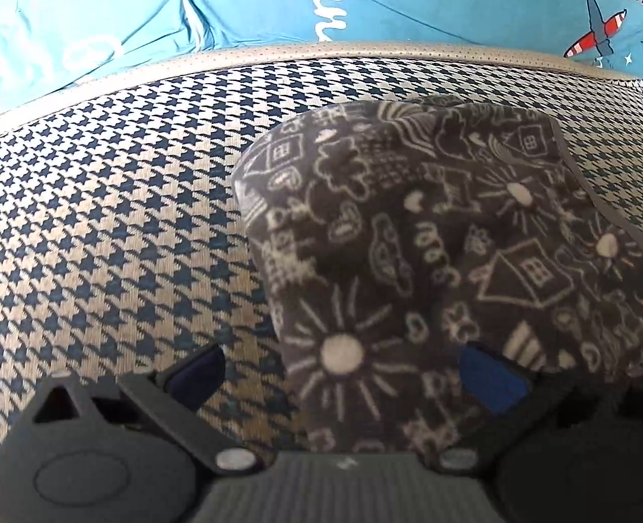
(1) Tell me how far it is between the surface at (137, 36) and the surface at (77, 89). Round it.
Solution: approximately 9 cm
(2) Estimate the distance from the camera to the surface at (137, 36). Round it.
Solution: approximately 34 cm
(3) What depth does the camera see the surface at (229, 329) at? Round it.
Solution: approximately 21 cm
(4) Range to the surface at (230, 25)? Round it.
Solution: approximately 36 cm
(5) Can you tell if the surface at (58, 337) is closer to the camera than the surface at (77, 89)? True or false?
Solution: true
(6) Seen from the camera, which is farther off, the surface at (130, 415) or the surface at (80, 58)?
Solution: the surface at (80, 58)
(7) Determine the distance from the surface at (80, 58) to the surface at (230, 25). Round it.
Solution: approximately 19 cm
